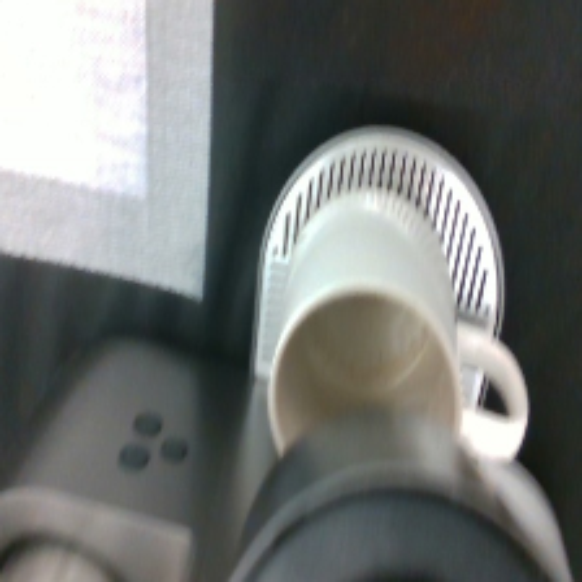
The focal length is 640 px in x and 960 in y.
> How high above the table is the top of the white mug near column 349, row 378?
roughly 111mm
